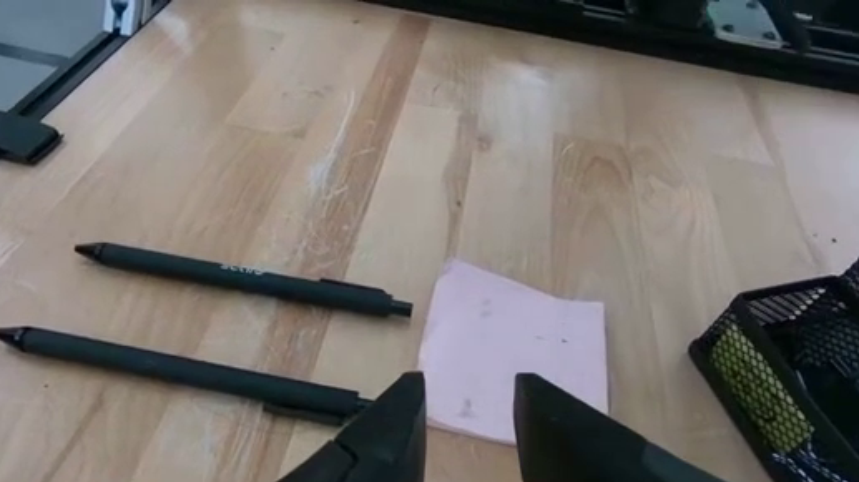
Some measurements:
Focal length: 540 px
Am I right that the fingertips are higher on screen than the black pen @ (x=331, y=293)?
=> no
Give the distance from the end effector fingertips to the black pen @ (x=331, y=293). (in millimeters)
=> 127 mm
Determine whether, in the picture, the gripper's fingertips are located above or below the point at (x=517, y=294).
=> below
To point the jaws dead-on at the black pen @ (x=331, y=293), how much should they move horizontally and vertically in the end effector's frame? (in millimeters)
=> left 46 mm; down 21 mm
